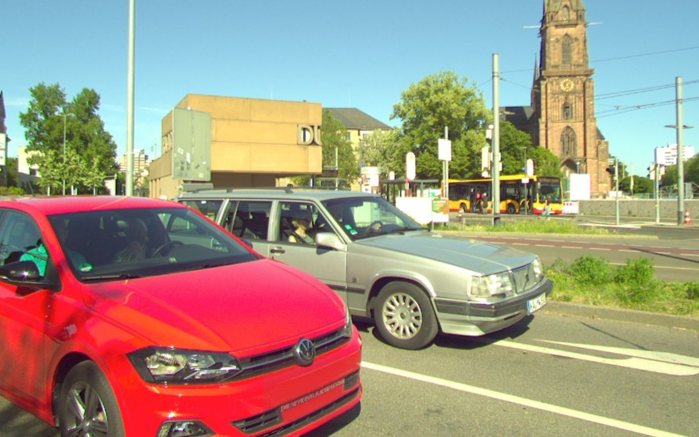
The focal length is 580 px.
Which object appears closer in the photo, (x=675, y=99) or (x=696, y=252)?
(x=696, y=252)

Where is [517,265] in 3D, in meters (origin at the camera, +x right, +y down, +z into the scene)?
(1.48, 0.40, 5.28)

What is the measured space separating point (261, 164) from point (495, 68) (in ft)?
58.9

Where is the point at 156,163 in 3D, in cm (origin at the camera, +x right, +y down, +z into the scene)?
(-1712, -467, 4989)

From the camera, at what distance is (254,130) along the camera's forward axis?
3708 centimetres

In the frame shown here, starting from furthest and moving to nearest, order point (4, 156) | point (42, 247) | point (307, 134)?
point (4, 156) → point (307, 134) → point (42, 247)

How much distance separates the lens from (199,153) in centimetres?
1335

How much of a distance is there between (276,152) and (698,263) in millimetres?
28168

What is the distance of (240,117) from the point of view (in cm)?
3663

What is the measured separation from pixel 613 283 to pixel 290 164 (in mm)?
30744

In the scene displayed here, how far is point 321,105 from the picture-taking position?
3899 centimetres

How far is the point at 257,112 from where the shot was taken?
122 feet

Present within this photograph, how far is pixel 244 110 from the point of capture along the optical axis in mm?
36725

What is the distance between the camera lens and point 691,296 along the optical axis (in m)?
7.86

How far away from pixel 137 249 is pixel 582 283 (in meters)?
6.81

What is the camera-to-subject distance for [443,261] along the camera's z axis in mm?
5181

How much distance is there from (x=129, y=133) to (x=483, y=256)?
452 inches

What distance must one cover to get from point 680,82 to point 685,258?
1920 centimetres

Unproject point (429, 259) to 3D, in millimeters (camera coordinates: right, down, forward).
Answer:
(700, 354, 5220)

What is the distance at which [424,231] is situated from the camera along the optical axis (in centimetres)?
644

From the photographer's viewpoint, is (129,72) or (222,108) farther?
(222,108)

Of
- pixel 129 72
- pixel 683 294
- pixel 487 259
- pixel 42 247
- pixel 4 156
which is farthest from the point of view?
pixel 4 156

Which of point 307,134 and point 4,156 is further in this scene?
point 4,156
